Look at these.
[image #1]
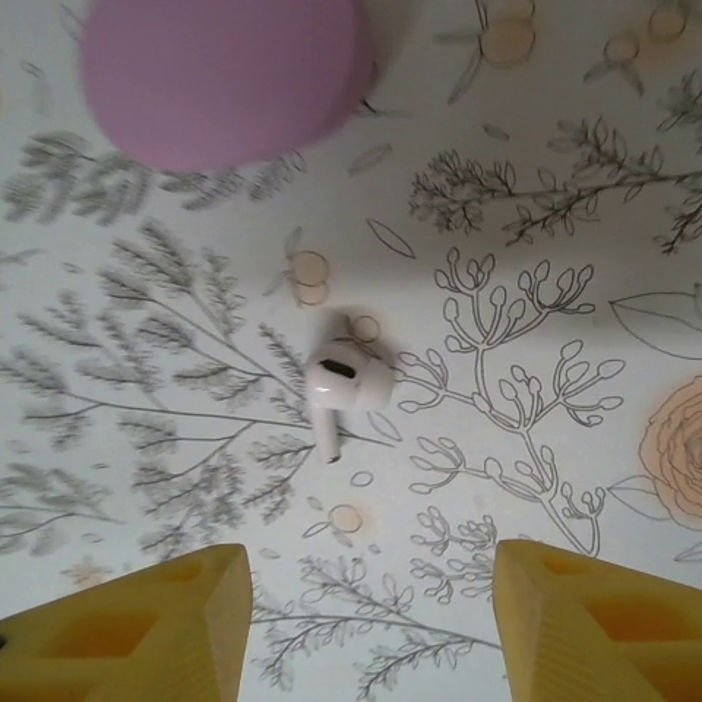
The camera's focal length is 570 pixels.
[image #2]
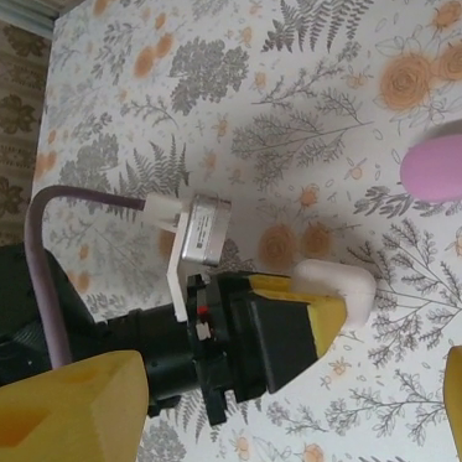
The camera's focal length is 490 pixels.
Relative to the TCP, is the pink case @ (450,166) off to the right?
Yes

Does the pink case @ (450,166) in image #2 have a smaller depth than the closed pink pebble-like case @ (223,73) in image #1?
No

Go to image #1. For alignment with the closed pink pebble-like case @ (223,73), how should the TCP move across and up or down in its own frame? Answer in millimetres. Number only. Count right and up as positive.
-28, +74

